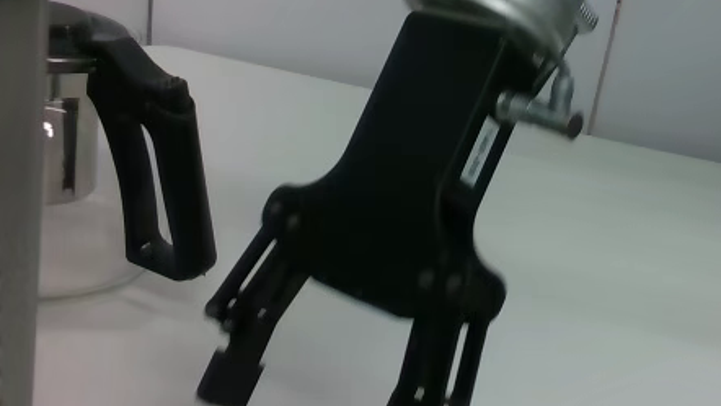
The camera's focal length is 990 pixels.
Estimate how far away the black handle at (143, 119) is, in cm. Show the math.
Real size: about 12.0 cm
Edge pixels: (118, 23), (187, 280)
Size in pixels = sqrt((187 - 118)^2 + (280 - 23)^2) = 266 px
Distance from the camera = focal length * real size / size in pixels = 990 * 12.0 / 266 = 44.7 cm
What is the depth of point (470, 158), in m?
0.32
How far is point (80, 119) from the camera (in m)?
0.45
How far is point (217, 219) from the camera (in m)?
0.57
